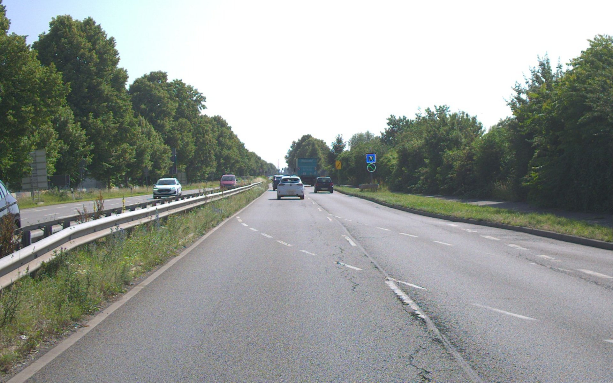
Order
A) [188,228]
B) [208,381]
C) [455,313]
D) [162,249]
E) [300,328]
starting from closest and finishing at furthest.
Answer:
[208,381], [300,328], [455,313], [162,249], [188,228]

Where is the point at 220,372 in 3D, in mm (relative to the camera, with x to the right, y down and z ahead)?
(-641, 1411, 8392)

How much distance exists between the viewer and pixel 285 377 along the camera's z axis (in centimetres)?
838

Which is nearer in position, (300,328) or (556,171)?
(300,328)

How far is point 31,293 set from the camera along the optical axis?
31.6 ft

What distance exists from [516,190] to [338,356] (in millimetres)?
46579

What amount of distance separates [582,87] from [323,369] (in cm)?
3230

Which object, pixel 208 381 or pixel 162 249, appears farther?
pixel 162 249

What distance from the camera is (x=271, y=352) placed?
30.8 ft

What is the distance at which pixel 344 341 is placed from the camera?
10175 millimetres

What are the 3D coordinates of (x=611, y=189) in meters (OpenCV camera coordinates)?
(10.33, 0.05, 36.83)

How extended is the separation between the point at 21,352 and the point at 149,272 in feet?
23.7

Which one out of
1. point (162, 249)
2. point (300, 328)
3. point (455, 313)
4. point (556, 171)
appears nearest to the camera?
point (300, 328)

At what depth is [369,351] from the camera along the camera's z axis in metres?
9.57

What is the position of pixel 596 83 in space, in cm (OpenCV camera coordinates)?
(1021, -362, 3825)

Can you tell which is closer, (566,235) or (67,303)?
(67,303)

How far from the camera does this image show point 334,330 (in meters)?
10.8

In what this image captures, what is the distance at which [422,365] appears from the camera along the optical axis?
8935 millimetres

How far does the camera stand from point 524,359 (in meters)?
9.10

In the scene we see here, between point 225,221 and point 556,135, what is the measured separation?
15348 mm

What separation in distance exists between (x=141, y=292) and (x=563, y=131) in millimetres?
30326

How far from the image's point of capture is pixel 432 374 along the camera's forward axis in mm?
8413

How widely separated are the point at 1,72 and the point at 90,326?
52755 millimetres
